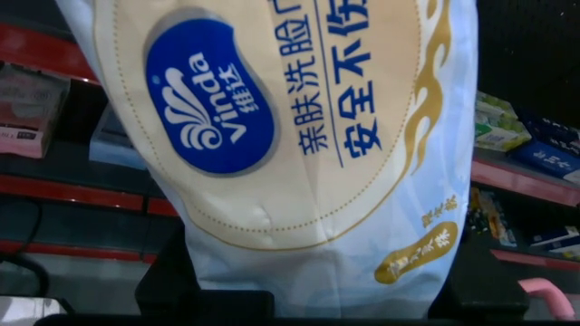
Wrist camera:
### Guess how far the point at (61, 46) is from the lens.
28.9 cm

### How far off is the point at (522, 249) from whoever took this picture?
109.1 cm

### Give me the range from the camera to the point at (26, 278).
87.6 cm

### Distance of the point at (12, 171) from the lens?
58.3 cm

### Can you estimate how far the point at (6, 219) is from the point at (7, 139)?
42.5 cm

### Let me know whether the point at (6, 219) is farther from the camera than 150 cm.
no

